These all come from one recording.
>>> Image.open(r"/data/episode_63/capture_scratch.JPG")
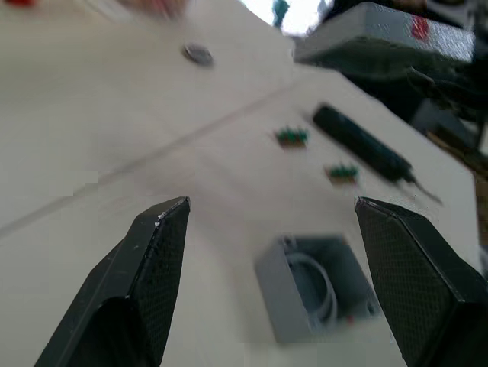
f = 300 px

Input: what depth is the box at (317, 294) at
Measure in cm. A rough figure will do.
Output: 24 centimetres.
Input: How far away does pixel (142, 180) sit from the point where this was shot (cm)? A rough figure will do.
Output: 28 centimetres.
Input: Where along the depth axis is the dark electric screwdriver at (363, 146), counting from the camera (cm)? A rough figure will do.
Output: 44 centimetres.
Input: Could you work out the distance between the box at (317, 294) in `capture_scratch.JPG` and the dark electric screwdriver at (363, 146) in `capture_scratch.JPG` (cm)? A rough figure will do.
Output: 27 centimetres.
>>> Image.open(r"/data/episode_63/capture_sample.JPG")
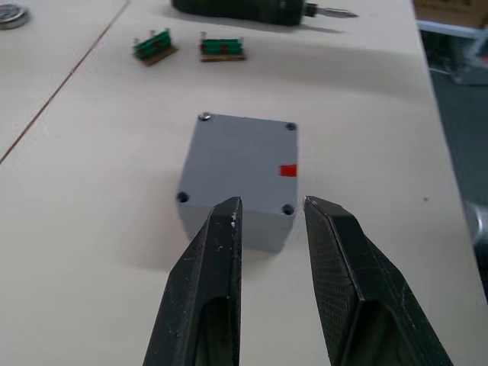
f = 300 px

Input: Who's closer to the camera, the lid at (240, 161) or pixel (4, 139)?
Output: The lid at (240, 161).
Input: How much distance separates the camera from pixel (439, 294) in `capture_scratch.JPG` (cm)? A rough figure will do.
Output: 6 centimetres.
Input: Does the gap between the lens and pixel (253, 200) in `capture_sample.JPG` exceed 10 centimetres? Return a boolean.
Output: True
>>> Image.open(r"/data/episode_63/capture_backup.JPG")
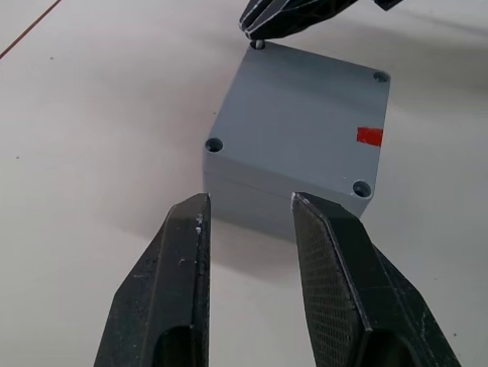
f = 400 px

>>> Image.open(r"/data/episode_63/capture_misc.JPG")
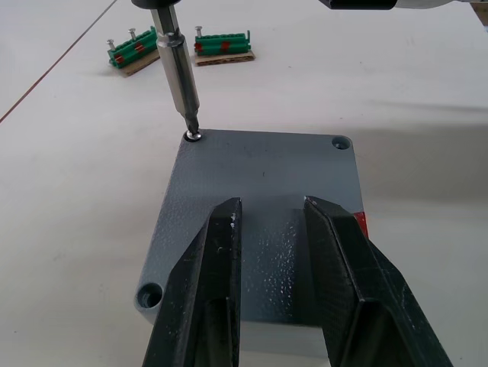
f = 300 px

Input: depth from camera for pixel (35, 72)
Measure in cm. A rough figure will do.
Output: 27 centimetres.
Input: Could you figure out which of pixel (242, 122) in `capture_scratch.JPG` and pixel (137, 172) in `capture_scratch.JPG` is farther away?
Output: Pixel (242, 122) in `capture_scratch.JPG`.
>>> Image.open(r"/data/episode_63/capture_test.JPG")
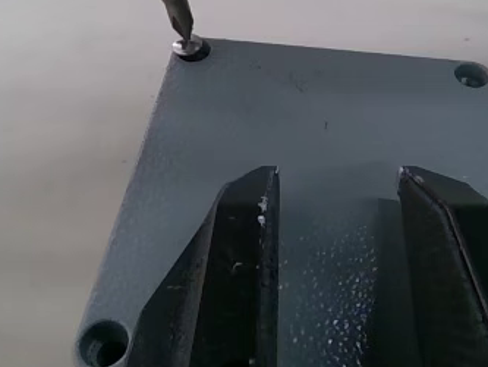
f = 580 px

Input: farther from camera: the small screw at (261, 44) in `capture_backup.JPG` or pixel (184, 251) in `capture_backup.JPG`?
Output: The small screw at (261, 44) in `capture_backup.JPG`.
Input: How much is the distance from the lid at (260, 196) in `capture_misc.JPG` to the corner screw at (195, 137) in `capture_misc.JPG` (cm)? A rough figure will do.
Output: 4 centimetres.
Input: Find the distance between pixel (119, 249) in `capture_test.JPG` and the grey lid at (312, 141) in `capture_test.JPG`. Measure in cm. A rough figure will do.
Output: 4 centimetres.
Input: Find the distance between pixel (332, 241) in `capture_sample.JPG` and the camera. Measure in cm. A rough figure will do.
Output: 7 centimetres.
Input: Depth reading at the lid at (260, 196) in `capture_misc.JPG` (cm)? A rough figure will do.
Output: 11 centimetres.
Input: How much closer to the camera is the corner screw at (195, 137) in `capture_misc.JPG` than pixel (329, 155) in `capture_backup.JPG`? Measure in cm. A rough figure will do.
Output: 5 centimetres.
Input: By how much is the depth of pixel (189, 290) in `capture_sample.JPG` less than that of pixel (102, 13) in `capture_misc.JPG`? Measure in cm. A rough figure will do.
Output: 28 centimetres.
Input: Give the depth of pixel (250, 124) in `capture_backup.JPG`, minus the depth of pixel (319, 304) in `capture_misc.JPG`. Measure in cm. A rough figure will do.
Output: 9 centimetres.
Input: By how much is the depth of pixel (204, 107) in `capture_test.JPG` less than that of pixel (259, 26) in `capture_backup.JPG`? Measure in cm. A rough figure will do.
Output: 7 centimetres.
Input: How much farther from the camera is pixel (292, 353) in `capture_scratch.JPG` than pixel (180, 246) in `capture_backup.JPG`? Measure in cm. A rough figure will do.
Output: 15 centimetres.
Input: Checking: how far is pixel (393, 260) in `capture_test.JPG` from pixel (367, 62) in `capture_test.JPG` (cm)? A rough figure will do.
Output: 5 centimetres.
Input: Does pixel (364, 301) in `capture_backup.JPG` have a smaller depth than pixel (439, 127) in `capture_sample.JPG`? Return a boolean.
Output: True
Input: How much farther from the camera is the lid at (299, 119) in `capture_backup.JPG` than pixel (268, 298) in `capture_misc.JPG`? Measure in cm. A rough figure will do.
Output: 9 centimetres.
